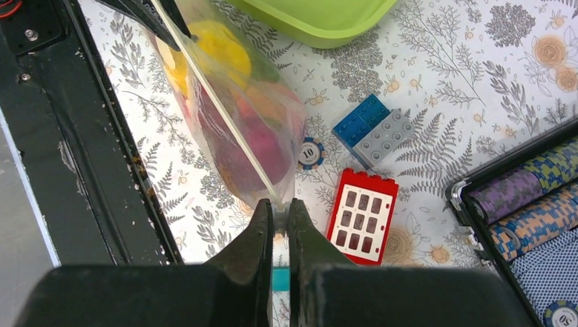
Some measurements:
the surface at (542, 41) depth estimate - 407 millimetres.
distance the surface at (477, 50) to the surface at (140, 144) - 439 millimetres.
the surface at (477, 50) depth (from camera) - 406 millimetres.
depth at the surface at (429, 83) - 401 millimetres.
